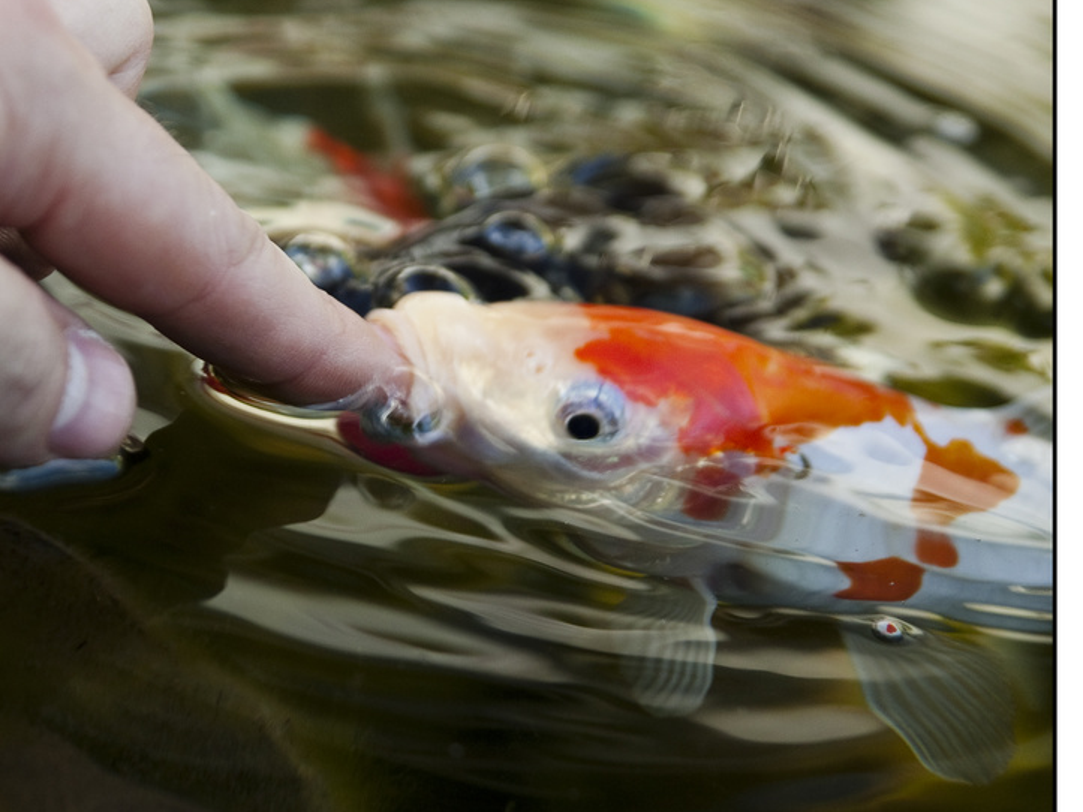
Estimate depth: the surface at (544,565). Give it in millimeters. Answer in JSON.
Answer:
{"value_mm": 340}
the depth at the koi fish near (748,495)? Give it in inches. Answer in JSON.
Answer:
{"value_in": 14.3}
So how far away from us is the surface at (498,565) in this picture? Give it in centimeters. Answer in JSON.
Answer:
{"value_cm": 33.8}
